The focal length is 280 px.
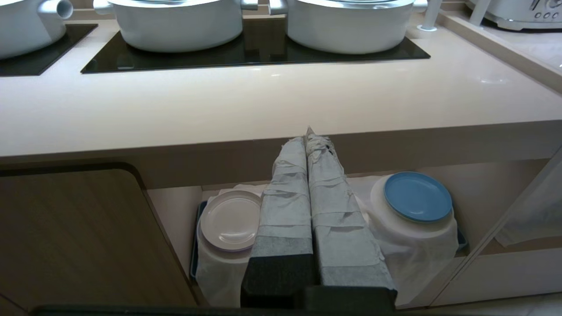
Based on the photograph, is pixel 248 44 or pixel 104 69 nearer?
pixel 104 69

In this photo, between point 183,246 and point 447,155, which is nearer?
point 447,155

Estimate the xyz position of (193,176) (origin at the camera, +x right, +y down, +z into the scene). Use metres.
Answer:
(-0.147, 0.026, 0.465)

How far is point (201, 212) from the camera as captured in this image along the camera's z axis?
2.809ft

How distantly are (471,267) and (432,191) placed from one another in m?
0.278

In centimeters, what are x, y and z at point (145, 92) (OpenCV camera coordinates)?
(-26.0, -12.9, 53.6)

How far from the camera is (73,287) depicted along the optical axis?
2.116ft

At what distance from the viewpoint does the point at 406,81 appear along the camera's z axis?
1.891 feet

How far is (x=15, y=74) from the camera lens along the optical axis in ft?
1.928

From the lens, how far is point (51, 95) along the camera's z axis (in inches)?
20.69

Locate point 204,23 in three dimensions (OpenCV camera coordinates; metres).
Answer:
(-0.176, -0.308, 0.632)

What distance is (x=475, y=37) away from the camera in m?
0.731

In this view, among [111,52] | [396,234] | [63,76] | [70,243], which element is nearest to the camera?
[70,243]

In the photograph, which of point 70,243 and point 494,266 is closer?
point 70,243

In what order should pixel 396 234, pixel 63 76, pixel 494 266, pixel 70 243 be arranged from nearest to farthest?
pixel 70 243
pixel 63 76
pixel 396 234
pixel 494 266

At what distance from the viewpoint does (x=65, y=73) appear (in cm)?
59.8

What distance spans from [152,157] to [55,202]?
0.630 feet

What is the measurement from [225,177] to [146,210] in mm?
163

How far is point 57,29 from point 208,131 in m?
0.579

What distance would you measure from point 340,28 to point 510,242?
824 mm

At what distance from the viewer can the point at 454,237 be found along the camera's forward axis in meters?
0.799

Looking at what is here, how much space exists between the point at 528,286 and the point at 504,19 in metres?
0.972

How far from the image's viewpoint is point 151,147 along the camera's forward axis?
16.44 inches
